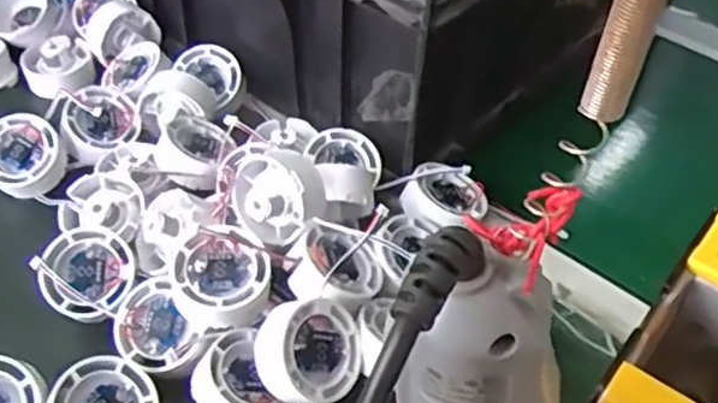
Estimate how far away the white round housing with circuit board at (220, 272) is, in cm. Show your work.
Edge pixels: (222, 227), (222, 330)
Actual size ~ 5.8 cm
Size in the image = 330 - 227 = 103 px
Focal length ~ 770 px
Depth = focal length * actual size / size in the image = 770 * 5.8 / 103 = 43.4 cm
